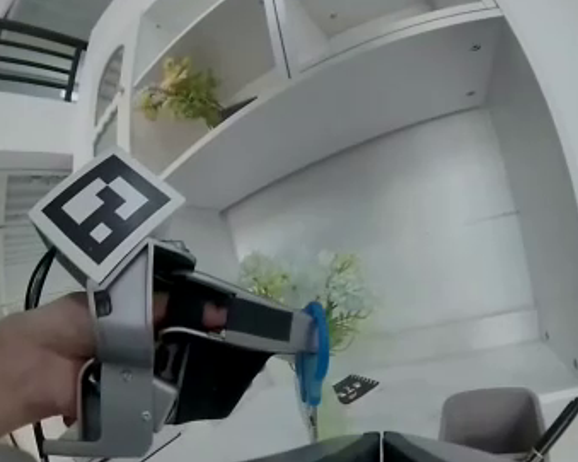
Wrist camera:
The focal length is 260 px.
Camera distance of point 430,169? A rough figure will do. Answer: approximately 48 centimetres
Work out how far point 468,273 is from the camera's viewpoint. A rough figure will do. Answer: approximately 42 centimetres
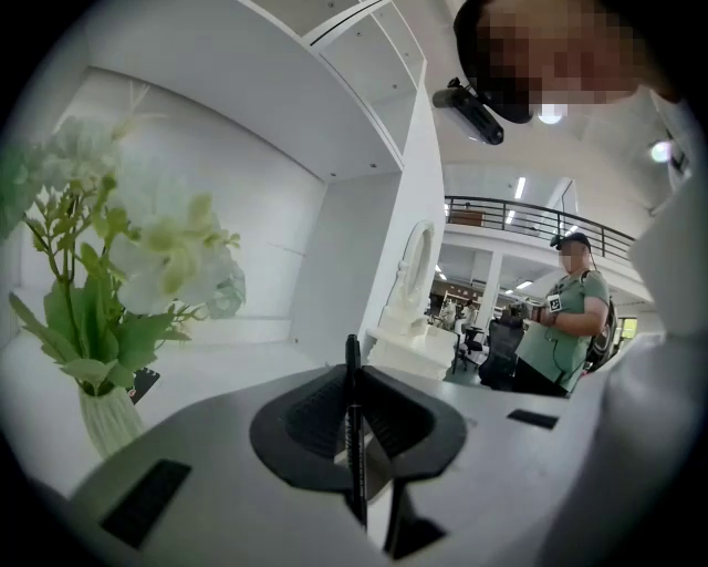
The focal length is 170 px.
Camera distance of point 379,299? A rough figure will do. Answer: approximately 95 centimetres
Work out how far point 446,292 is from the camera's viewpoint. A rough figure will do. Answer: approximately 453 centimetres
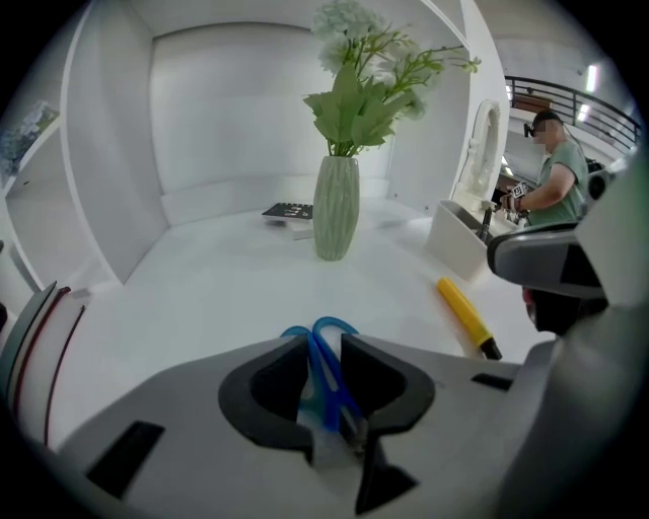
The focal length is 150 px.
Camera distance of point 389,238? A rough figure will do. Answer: approximately 28 centimetres
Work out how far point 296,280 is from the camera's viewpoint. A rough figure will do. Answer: approximately 18 centimetres
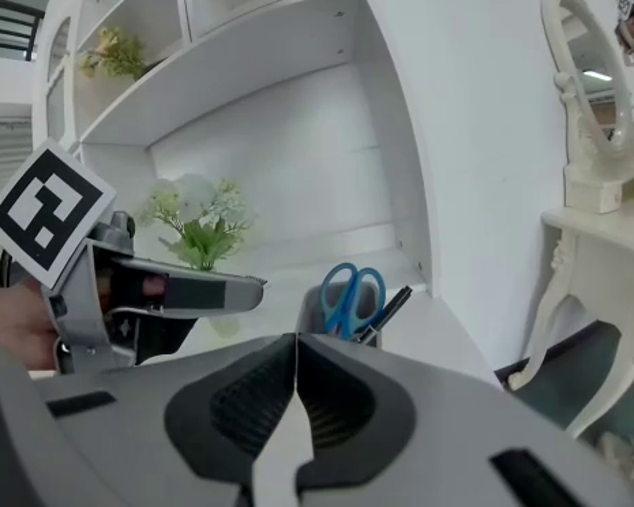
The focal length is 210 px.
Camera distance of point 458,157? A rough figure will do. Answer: approximately 45 centimetres
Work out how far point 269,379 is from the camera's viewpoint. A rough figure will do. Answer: approximately 8 centimetres
